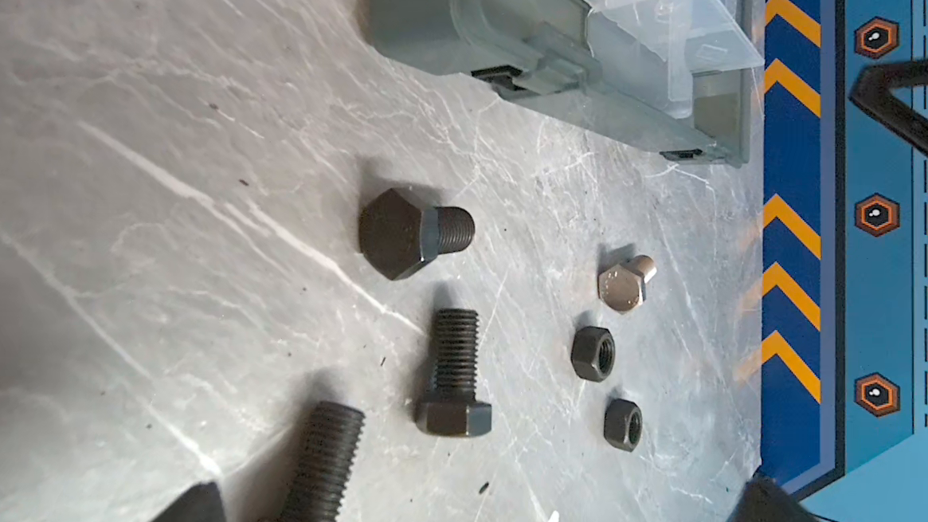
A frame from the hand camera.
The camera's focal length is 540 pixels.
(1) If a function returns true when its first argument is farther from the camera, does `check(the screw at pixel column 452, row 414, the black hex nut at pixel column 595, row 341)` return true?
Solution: No.
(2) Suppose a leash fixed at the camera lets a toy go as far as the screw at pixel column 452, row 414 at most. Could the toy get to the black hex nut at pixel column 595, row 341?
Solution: No.
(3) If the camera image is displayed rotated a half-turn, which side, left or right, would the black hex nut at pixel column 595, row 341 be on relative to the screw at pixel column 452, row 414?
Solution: Left.
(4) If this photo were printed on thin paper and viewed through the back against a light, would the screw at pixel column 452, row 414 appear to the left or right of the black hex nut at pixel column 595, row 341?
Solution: Right.
